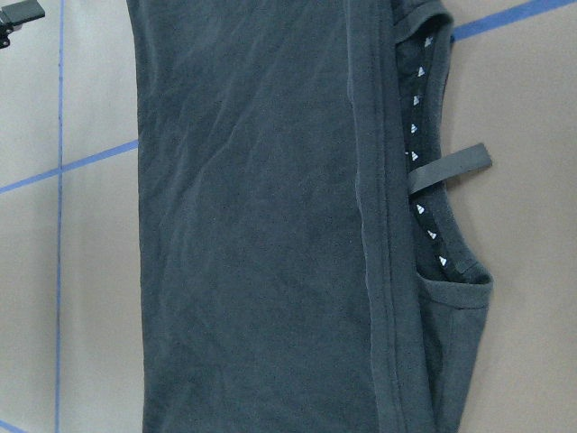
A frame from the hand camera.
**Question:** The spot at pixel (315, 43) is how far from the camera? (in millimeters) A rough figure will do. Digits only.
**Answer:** 356

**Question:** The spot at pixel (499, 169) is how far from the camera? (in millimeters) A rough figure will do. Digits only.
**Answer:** 265

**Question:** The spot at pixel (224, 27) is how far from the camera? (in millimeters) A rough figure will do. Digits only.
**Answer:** 422

